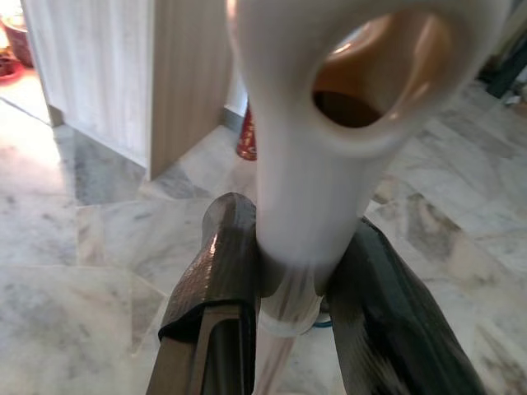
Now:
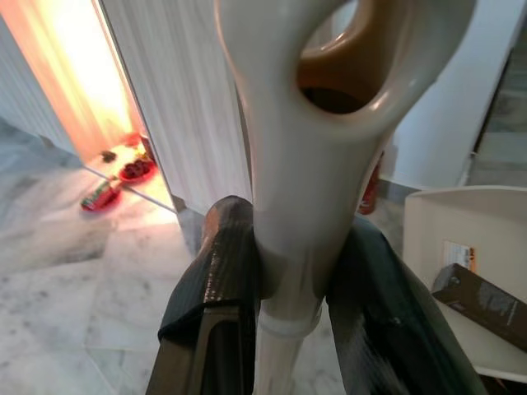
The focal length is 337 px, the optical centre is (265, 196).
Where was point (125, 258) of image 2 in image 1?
out of view
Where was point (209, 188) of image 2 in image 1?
[102, 104]
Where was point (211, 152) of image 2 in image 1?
[111, 64]
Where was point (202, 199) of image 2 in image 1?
[90, 116]
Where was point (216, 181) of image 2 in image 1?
[111, 97]
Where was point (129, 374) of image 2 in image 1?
out of view
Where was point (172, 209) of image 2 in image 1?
[46, 121]
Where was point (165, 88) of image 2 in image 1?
out of view
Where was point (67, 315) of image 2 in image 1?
out of view
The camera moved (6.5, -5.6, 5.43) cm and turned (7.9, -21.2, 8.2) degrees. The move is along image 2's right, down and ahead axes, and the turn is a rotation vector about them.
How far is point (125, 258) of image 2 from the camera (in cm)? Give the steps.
Same point in image 1: out of view, so can't triangulate
Depth ~ 116.0 cm
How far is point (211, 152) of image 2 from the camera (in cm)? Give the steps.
Same point in image 1: (111, 64)
Lens distortion: small
Without the rotation = (111, 64) rotated by (-7.9, 21.2, -8.2) degrees = (236, 137)
Shift in x = 236 - 211 = 25 px
Pixels from centre = 236 - 265 = -29 px
Depth = (focal length * move right - pixels from centre * move ahead) / shift = (337 * 6.5 - (-29) * 5.43) / 25 = (2190.5 - (-157.47)) / 25 = 2347.97 / 25 = 93.9 cm
